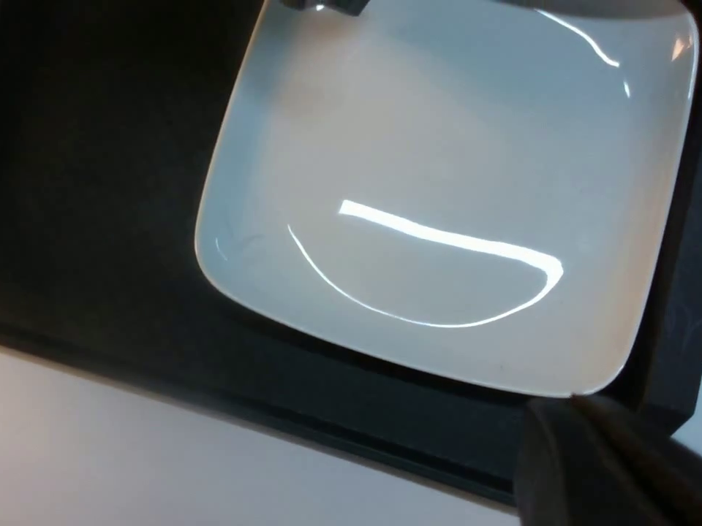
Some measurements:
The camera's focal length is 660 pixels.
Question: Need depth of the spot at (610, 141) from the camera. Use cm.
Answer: 37.0

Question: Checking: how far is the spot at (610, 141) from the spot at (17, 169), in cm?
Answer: 33.1

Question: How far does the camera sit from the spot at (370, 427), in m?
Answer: 0.348

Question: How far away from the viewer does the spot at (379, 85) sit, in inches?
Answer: 14.9

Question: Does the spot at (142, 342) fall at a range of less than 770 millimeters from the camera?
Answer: Yes.

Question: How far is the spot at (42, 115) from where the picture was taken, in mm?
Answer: 378

